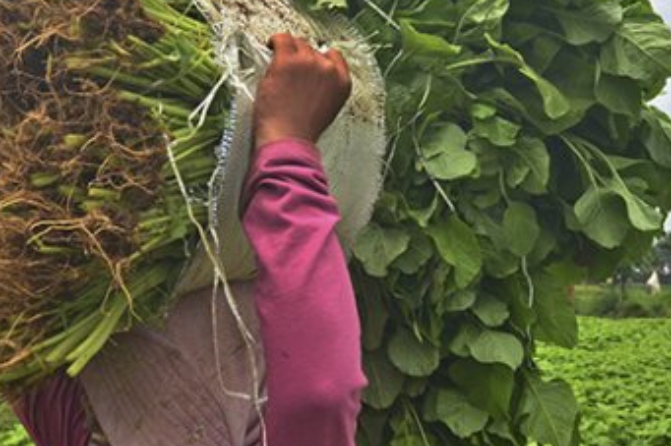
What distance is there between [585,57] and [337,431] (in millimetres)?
741

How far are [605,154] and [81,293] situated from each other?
86 cm

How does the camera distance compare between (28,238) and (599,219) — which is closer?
(28,238)

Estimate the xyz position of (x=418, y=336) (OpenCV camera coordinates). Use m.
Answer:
(0.12, 0.17, 1.60)

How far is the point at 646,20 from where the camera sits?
1672 millimetres

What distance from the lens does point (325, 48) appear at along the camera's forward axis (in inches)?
58.8

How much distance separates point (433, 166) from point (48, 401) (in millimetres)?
737

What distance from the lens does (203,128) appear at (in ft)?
4.33

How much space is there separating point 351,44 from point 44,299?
0.58 m

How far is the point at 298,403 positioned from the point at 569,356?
11579 millimetres

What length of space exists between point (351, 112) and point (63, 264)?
1.48 feet

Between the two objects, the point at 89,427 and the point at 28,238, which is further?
the point at 89,427

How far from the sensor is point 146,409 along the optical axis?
4.69 ft

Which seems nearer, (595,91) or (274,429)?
(274,429)

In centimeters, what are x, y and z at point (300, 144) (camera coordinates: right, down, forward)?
(-4, -10, 131)

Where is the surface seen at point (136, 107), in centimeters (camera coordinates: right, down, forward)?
(-23, -14, 127)

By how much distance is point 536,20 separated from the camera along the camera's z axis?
5.43ft

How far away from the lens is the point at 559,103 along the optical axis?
5.06 feet

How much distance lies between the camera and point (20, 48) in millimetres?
1225

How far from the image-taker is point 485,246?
1583 mm

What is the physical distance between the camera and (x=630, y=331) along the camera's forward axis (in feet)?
66.8
